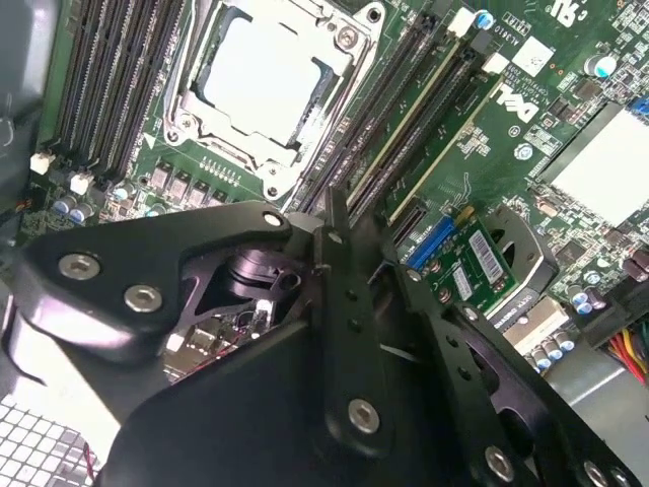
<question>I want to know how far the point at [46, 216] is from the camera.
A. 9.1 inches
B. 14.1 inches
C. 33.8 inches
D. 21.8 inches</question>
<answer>A</answer>
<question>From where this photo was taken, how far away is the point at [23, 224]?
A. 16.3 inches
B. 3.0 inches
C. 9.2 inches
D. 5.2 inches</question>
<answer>C</answer>
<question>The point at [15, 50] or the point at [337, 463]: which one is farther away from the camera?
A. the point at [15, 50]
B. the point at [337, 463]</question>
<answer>A</answer>
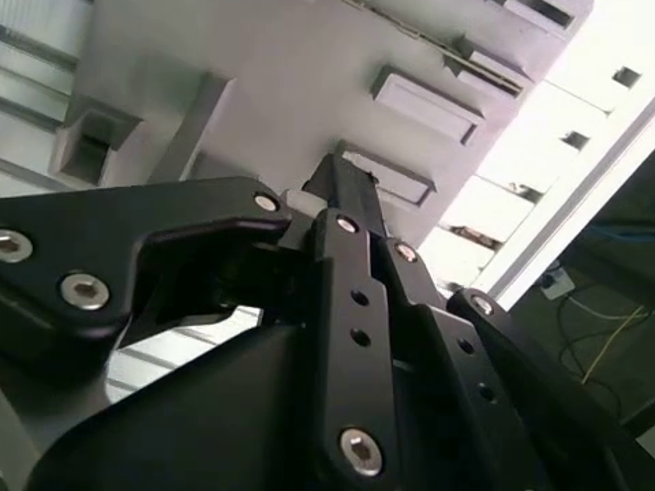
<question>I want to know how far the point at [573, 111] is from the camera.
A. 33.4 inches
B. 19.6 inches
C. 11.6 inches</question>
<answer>C</answer>
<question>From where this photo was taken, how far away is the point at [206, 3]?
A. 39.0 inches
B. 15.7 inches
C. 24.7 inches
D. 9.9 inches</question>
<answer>D</answer>
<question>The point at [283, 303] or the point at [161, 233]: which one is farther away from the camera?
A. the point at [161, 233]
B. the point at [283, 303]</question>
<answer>B</answer>
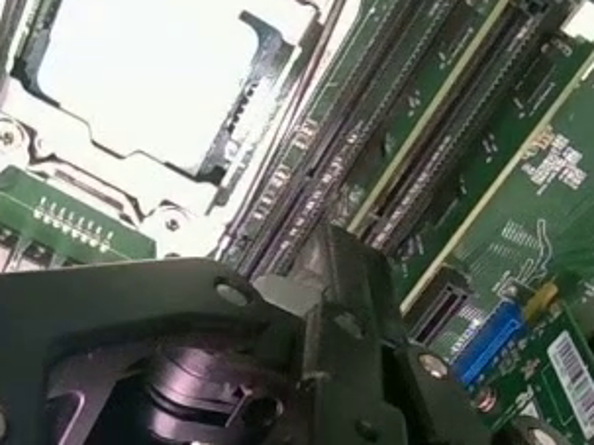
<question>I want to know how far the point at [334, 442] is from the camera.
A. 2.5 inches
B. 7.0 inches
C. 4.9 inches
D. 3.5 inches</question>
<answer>D</answer>
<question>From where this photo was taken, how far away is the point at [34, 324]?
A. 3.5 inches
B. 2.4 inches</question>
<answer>A</answer>
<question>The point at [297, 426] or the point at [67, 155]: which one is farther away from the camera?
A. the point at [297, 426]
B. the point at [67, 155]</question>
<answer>B</answer>
